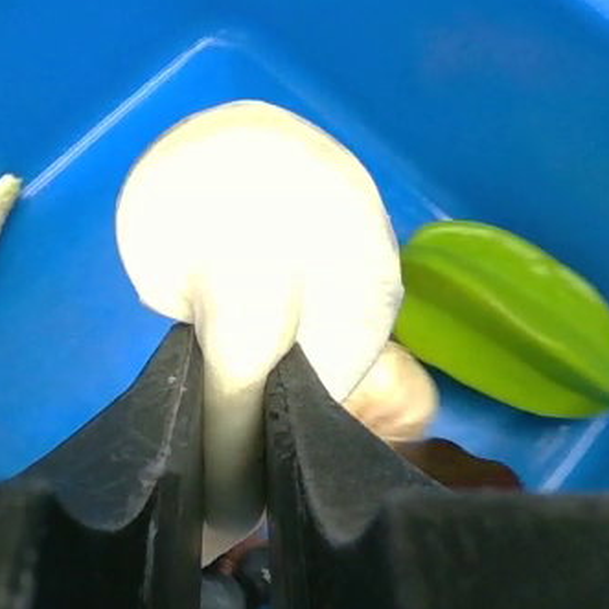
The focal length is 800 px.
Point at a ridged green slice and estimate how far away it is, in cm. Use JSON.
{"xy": [506, 322], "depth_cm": 27.4}
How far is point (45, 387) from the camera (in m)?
0.310
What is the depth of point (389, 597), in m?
0.034
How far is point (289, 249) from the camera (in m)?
0.140
